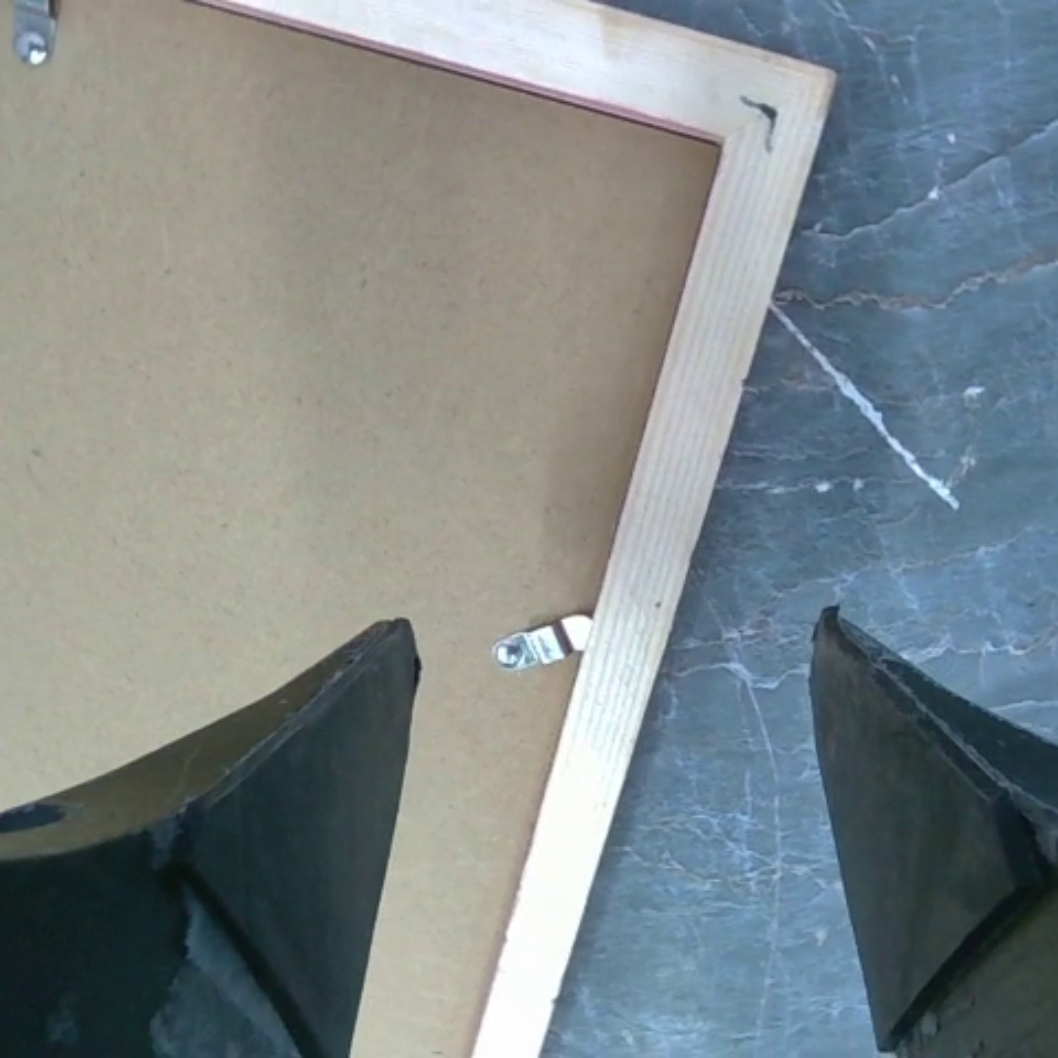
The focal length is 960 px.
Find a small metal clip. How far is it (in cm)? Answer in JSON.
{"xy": [545, 644], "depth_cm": 21.0}
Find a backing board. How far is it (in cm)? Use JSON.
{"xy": [181, 331], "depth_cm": 19.4}
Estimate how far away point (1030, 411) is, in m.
0.191
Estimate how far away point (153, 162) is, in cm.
18.4
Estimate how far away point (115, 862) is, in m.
0.061
